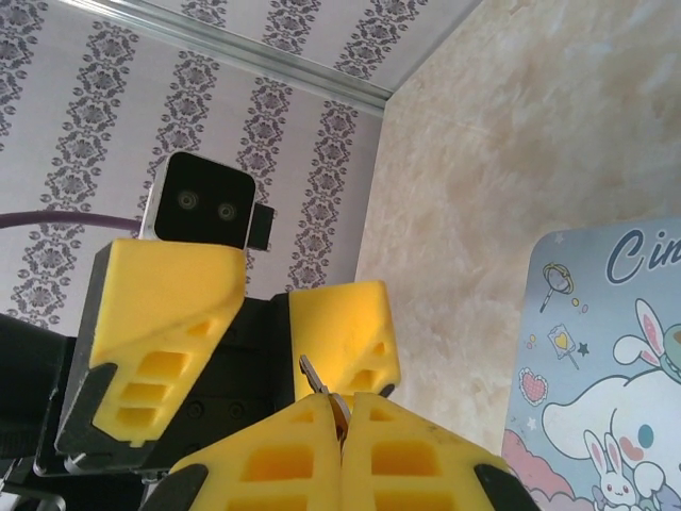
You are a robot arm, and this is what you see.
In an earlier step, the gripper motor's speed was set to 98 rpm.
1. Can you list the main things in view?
Yellow grippers, camera, cartoon mat, patterned wallpaper, small metal piece
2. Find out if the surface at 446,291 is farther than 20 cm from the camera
yes
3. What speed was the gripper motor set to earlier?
The gripper motor was set to 98 rpm.
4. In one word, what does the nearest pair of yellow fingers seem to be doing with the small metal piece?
Gripping
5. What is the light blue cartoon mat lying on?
A beige mottled surface
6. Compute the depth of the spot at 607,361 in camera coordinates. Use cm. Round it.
Close to 17 cm.
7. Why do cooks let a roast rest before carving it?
So it keeps its juices
